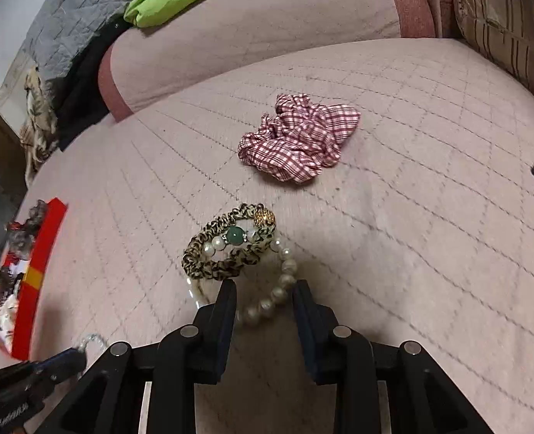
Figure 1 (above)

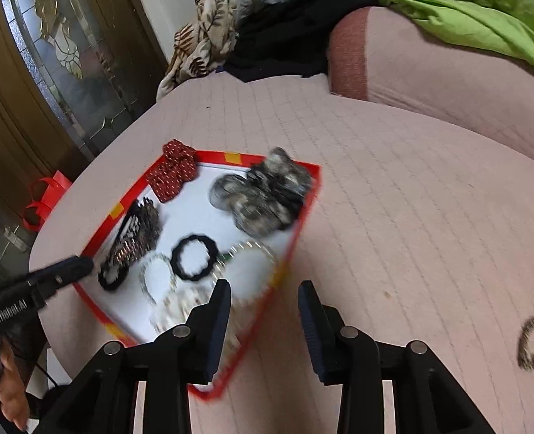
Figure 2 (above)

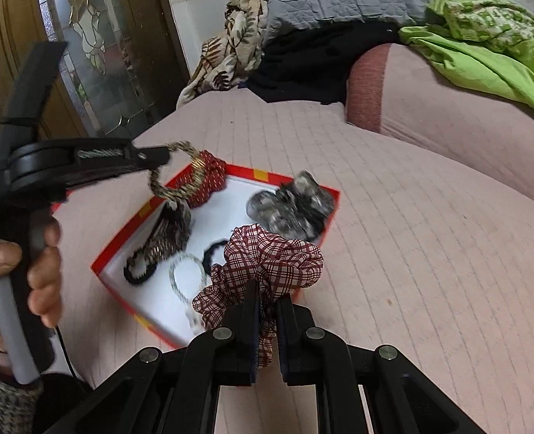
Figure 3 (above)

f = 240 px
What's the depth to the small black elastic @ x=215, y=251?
roughly 11.2 in

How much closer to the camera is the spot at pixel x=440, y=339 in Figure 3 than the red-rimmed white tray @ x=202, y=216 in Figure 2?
4.0 in

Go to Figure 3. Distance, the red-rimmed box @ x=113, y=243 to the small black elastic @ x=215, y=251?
roughly 6.3 in

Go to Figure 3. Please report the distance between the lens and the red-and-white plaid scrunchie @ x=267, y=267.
roughly 5.0 in

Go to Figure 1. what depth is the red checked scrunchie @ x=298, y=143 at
roughly 5.9 in

